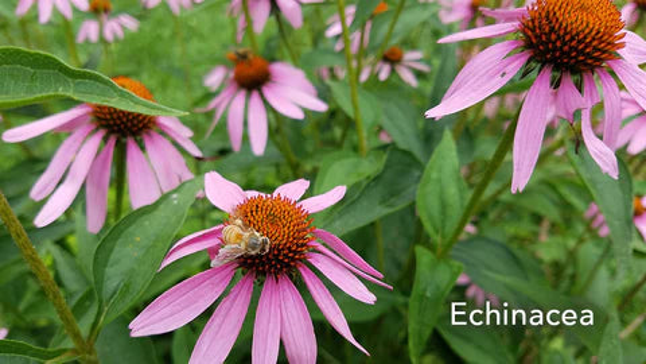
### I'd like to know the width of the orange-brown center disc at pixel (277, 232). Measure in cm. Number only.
2.7

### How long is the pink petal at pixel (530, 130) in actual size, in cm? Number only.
4.3

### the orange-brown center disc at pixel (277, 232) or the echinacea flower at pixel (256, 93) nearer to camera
orange-brown center disc

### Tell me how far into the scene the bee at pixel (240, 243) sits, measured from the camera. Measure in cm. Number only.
27.9

